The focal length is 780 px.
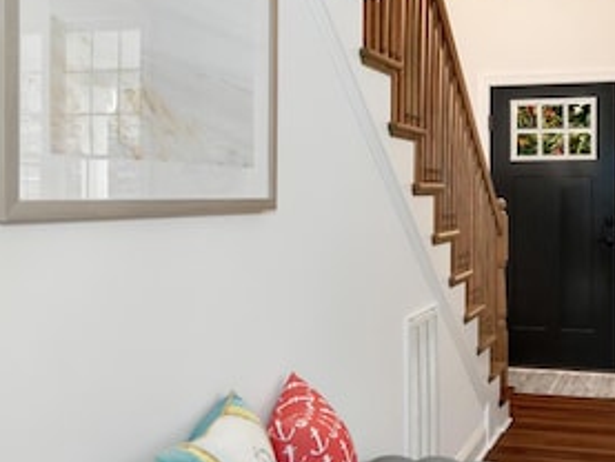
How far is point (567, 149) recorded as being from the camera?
16.7ft

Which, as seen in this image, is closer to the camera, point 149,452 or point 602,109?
point 149,452

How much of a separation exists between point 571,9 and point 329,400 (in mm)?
3876

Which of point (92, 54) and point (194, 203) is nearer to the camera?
point (92, 54)

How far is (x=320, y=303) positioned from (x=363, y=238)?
12.5 inches

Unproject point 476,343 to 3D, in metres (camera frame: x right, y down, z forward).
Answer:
(0.78, 0.52, 3.51)

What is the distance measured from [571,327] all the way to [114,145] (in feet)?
14.5

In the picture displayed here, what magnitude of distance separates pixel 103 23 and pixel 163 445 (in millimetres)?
744

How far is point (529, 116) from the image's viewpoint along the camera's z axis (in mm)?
5202

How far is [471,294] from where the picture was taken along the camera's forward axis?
3502mm

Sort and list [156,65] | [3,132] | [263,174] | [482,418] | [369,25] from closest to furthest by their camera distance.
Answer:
[3,132]
[156,65]
[263,174]
[369,25]
[482,418]

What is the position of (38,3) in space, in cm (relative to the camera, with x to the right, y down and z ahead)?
(-38, -33, 119)

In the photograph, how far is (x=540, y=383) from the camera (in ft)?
16.1

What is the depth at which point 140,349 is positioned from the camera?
144 cm

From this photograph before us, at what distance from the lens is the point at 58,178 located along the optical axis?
4.05ft

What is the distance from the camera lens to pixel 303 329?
6.58 feet

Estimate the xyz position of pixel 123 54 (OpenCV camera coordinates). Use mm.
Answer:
(-295, -292, 1345)

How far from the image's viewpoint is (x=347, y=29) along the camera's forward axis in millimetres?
2168

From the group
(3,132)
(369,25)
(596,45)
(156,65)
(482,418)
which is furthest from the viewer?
(596,45)

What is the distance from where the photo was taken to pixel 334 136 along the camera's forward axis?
2143 mm

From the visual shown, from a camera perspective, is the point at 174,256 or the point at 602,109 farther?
the point at 602,109

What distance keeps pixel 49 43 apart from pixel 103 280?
0.38 m

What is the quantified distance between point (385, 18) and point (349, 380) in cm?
113
